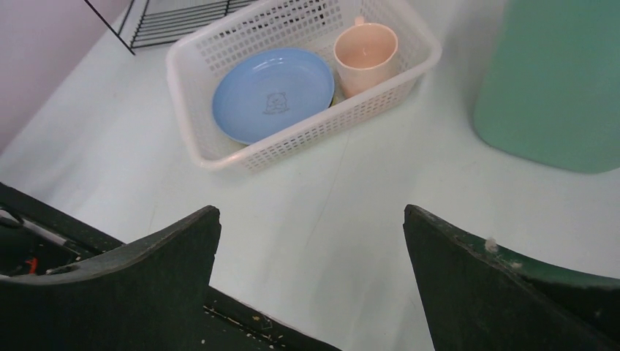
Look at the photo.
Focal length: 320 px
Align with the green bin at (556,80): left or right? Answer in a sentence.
The answer is right.

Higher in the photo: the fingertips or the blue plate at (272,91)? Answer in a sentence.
In the photo, the blue plate at (272,91) appears higher than the fingertips.

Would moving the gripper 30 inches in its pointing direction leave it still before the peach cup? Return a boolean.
False

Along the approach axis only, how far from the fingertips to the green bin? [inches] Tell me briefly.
Looks like 6.6 inches.

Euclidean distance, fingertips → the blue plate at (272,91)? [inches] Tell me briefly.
16.2 inches away.

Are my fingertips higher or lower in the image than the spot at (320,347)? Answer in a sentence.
In the image, the fingertips appear higher than the spot at (320,347).

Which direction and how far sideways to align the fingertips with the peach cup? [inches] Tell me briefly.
Probably 3.1 inches right.

